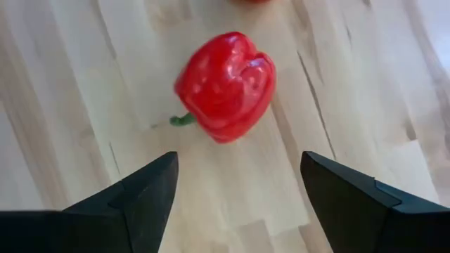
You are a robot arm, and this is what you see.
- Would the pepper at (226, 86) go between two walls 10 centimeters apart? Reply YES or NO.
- YES.
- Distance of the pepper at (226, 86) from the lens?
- Roughly 161 millimeters.
